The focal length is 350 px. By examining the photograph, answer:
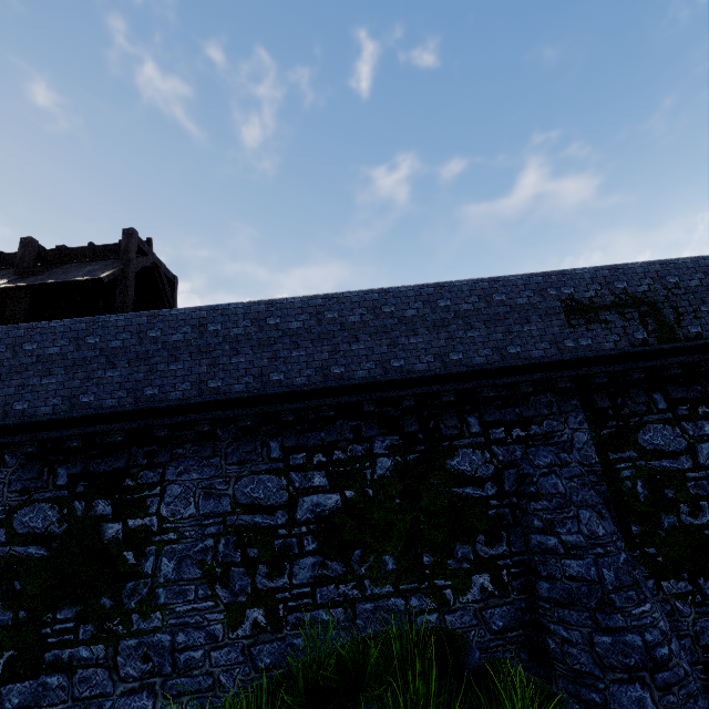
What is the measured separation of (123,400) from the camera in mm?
8453

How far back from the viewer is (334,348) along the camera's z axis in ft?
29.4

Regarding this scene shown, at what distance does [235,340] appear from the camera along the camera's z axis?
8.98 m

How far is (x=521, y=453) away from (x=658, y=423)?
3.73 m

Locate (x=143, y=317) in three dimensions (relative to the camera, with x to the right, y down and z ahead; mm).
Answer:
(-5423, -954, 9109)

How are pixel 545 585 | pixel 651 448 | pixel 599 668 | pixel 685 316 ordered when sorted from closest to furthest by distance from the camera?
pixel 599 668, pixel 545 585, pixel 651 448, pixel 685 316

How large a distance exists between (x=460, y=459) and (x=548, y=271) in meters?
5.68

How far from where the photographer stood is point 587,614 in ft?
22.1

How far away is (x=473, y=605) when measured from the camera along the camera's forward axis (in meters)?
7.77

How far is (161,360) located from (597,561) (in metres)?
10.6

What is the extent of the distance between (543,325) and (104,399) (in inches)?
437

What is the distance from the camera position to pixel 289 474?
8.50 meters

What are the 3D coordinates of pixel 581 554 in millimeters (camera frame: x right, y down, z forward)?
(4618, 4076, 7227)

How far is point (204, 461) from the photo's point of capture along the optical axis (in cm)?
855

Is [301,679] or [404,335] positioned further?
[404,335]

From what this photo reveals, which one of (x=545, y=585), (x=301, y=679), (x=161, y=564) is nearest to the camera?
(x=301, y=679)

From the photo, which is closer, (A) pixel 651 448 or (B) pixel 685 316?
(A) pixel 651 448

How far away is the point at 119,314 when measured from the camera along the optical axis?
916 centimetres

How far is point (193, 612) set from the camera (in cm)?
762

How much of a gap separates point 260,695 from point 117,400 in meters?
6.76

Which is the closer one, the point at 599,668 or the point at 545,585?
the point at 599,668

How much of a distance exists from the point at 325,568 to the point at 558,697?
4883mm

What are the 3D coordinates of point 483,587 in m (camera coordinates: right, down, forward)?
(2.87, 5.18, 7.88)
